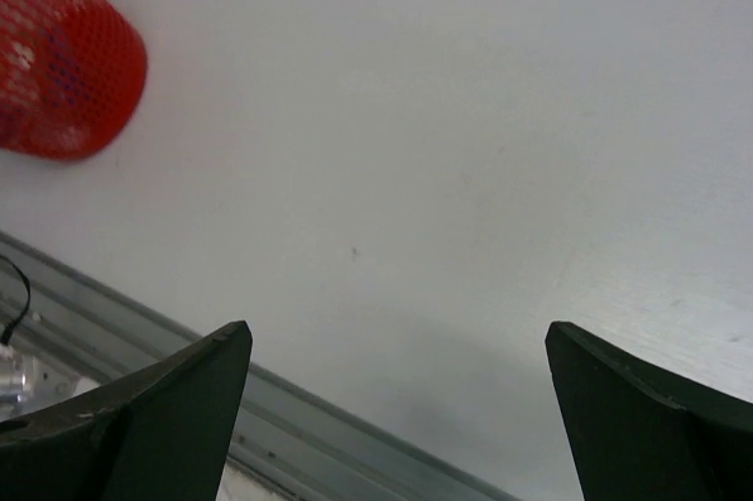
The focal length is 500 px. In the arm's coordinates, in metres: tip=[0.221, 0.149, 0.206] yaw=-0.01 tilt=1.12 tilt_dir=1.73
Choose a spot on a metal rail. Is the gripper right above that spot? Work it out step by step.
Metal rail: pixel (373, 466)
Spot straight below the gripper: (503, 357)
Offset right in the image: about -0.099 m
Offset up in the image: about -0.075 m
Image right, in the arm's axes = (cos(yaw), sin(yaw)) = (cos(-0.01), sin(-0.01)) = (1.000, -0.010)
Image up, in the arm's axes = (-sin(yaw), cos(yaw)) = (0.010, 1.000)
Move = offset right * image right + offset up * image up = -0.099 * (1.000, -0.010) + (-0.075) * (0.010, 1.000) = (-0.100, -0.074) m
Target = tip + move = (0.221, 0.149) + (-0.100, -0.074) = (0.121, 0.075) m
Length of the move = sqrt((-0.100)^2 + (-0.074)^2) = 0.124 m
Lined up (within 0.02 m)? 0.124 >= 0.02, so no
